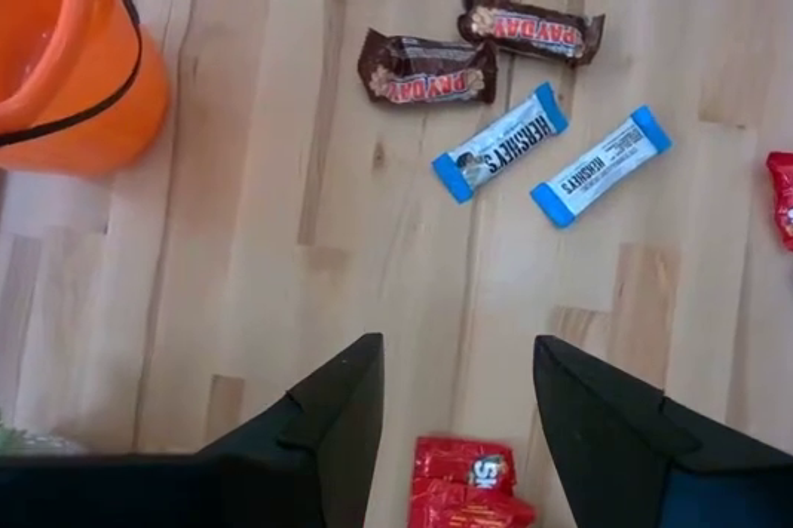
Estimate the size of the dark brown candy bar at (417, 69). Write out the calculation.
Physical span ≈ 9.1 cm
Edge pixels: (358, 63), (495, 79)
Span in pixels = √((495 - 358)² + (79 - 63)²) = 138 px
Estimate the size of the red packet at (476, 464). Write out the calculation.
Physical span ≈ 6.6 cm
Edge pixels: (416, 453), (514, 471)
Span in pixels = √((514 - 416)² + (471 - 453)²) = 100 px
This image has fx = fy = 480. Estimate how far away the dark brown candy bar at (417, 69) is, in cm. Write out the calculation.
Distance = focal length · physical span / span in pixels = 480 · 9.1 / 138 = 31.7 cm
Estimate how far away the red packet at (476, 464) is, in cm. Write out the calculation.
Distance = focal length · physical span / span in pixels = 480 · 6.6 / 100 = 31.7 cm
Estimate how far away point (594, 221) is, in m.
0.33
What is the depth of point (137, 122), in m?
0.29
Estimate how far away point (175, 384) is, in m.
0.33
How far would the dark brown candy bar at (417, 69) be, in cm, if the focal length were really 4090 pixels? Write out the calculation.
Distance = focal length · physical span / span in pixels = 4090 · 9.1 / 138 = 269.7 cm
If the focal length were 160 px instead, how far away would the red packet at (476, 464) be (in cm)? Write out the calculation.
Distance = focal length · physical span / span in pixels = 160 · 6.6 / 100 = 10.6 cm
